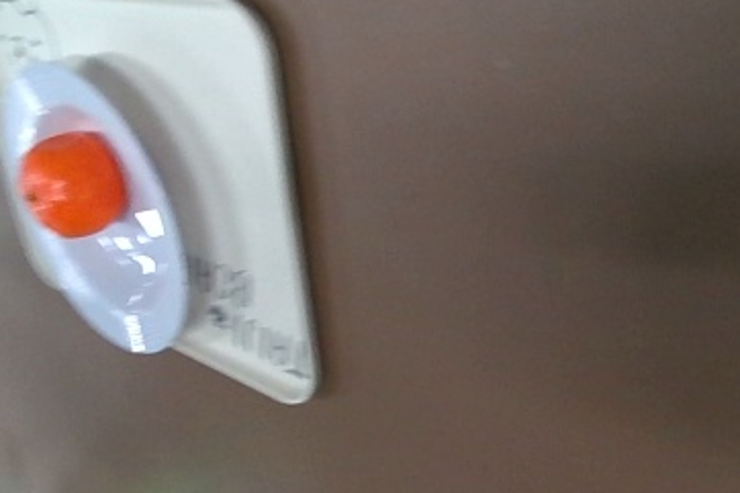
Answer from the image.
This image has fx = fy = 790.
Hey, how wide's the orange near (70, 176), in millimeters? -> Best guess: 68 mm.
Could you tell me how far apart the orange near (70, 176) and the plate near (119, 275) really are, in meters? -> ~0.126 m
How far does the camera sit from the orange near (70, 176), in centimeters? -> It's roughly 53.9 cm from the lens.
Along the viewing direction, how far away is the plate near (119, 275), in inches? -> Depth: 25.5 in.
